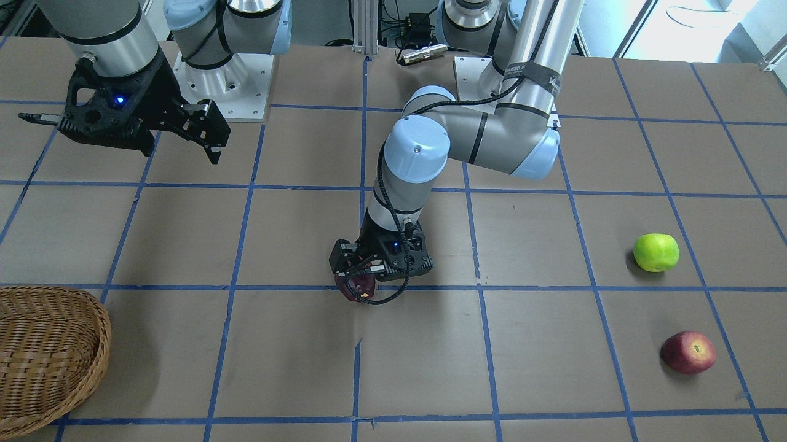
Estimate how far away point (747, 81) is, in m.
1.22
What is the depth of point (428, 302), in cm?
84.3
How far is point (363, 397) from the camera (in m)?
0.75
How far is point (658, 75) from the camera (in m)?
1.21
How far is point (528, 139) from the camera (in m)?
0.58
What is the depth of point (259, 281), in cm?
84.6
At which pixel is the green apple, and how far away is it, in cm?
(655, 253), 84.6 cm
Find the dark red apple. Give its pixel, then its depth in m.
(364, 285), 0.785 m
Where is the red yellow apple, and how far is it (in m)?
(689, 352), 0.757 m
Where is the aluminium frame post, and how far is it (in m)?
(366, 13), 1.090 m
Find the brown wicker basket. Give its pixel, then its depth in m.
(55, 341), 0.757 m
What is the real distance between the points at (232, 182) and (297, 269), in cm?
26.7
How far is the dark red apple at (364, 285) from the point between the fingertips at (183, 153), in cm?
37.0
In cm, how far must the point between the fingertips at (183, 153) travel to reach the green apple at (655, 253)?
85.9
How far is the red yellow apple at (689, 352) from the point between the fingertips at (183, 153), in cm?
89.0
